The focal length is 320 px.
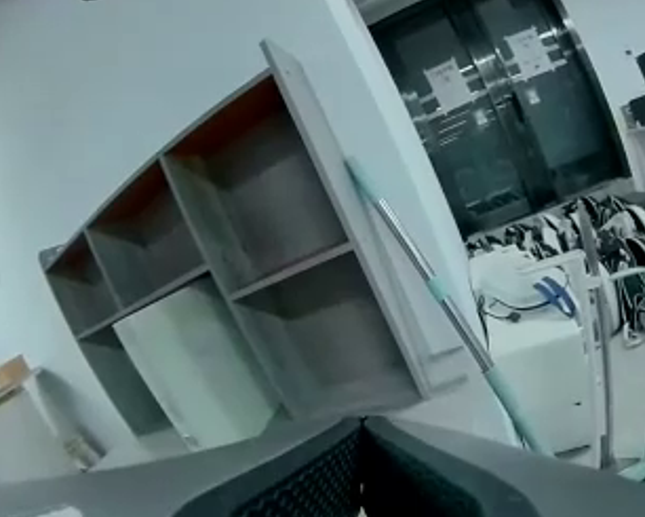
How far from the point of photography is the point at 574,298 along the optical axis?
29.33 inches

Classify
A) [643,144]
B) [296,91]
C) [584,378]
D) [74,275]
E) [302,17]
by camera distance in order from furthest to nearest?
1. [643,144]
2. [74,275]
3. [584,378]
4. [302,17]
5. [296,91]

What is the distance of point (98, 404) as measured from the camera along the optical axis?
1162 millimetres

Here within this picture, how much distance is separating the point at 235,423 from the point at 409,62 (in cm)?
335.8

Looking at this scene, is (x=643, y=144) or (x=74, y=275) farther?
(x=643, y=144)

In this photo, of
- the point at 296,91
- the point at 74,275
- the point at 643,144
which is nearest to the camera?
the point at 296,91

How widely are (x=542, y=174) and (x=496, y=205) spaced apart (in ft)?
1.89

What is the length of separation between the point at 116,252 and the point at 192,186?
304 mm

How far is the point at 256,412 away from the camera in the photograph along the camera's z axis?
60.6cm

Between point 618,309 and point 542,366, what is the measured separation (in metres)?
0.93

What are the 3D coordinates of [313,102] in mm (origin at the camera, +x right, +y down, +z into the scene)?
(-20, -258, 501)

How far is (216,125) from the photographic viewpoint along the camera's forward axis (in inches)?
20.21

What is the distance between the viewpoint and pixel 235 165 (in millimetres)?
617

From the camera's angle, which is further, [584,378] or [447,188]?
[447,188]

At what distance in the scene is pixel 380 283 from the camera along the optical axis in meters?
0.46

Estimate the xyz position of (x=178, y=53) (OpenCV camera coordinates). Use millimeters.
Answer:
(-327, -443, 613)

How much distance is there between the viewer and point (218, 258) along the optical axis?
1.841ft

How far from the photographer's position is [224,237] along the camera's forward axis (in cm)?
59.7

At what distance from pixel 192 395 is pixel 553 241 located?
2.17 m

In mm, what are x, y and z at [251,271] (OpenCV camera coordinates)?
(-140, 25, 633)

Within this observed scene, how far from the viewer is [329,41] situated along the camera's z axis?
505mm

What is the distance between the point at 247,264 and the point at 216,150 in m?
0.23

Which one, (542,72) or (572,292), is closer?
(572,292)
